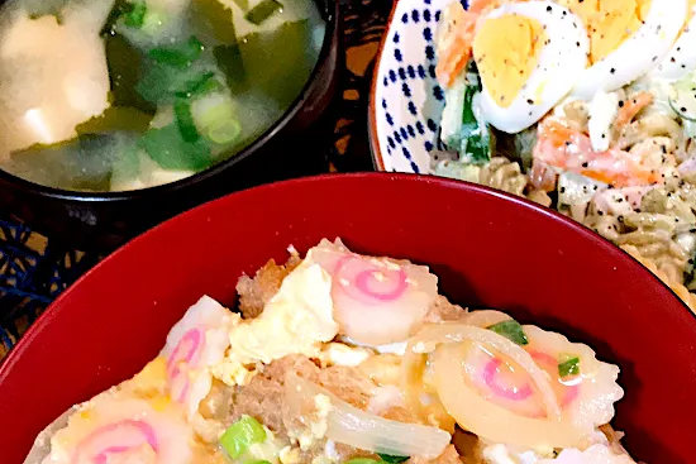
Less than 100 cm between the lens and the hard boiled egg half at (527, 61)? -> Yes.
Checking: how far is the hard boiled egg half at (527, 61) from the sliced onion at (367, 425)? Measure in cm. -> Looks like 14.3 cm.
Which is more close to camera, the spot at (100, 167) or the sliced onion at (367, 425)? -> The sliced onion at (367, 425) is closest.
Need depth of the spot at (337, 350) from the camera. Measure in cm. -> I'd say 36.0 cm.
